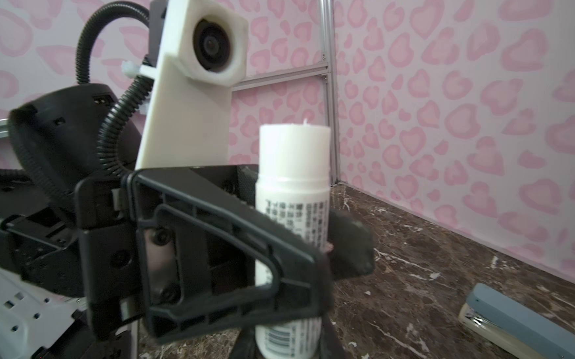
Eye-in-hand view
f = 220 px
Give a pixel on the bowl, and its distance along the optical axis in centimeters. The camera can't see the bowl from here.
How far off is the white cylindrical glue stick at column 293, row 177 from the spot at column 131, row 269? 8.2 centimeters.
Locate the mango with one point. No mango in view, so I can't say.
